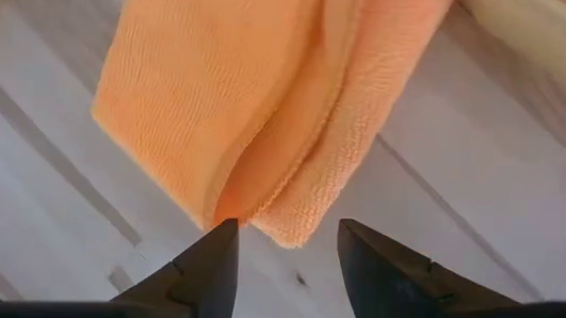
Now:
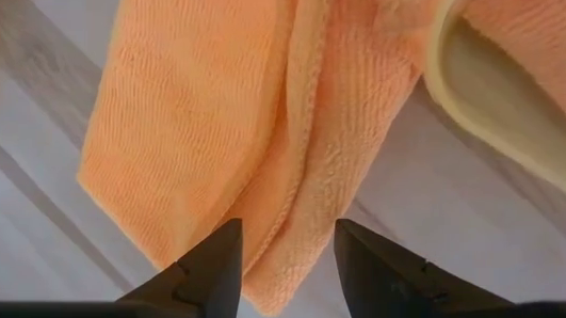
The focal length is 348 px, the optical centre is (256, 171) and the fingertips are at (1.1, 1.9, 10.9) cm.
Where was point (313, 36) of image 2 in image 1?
out of view
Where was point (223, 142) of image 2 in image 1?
[251, 69]
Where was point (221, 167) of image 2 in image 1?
[250, 93]
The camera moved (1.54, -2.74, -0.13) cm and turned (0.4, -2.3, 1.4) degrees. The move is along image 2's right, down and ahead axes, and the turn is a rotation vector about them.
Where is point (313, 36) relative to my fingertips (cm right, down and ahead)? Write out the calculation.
In image 1: out of view, so can't triangulate
Depth ≈ 9.9 cm
Right of the camera = (x − centre x) × depth / focal length = (313 − 256) × 9.9 / 348 = 1.6 cm
Down from the camera = (y − centre y) × depth / focal length = (36 − 171) × 9.9 / 348 = -3.8 cm
Offset = (right, down, depth) − fingertips = (1.6, -3.8, 9.9) − (1.1, 1.9, 10.9) = (0.5, -5.7, -1.0) cm
Is that point where the fingertips would close? no
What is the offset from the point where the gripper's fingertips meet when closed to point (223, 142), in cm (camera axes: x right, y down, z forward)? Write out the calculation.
In image 1: (251, 69)
Lens distortion: small
With the camera's turn undone = (251, 69) rotated by (-0.4, 2.3, -1.4) degrees = (263, 72)
Disparity in y = 72 − 142 = -70 px
Pixels from centre = 72 − 171 = -99 px
Depth = (focal length × move down − pixels from centre × move ahead) / disparity = (348 × (-2.74) − (-99) × (-0.13)) / (-70) = (-953.52 − 12.87) / (-70) = -966.39 / (-70) = 13.8 cm
Right of the camera = (x − centre x) × depth / focal length = (223 − 256) × 13.8 / 348 = -1.3 cm
Down from the camera = (y − centre y) × depth / focal length = (142 − 171) × 13.8 / 348 = -1.2 cm
Offset = (right, down, depth) − fingertips = (-1.3, -1.2, 13.8) − (1.1, 1.9, 10.9) = (-2.4, -3.1, 2.9) cm
Is that point where the fingertips would close? no
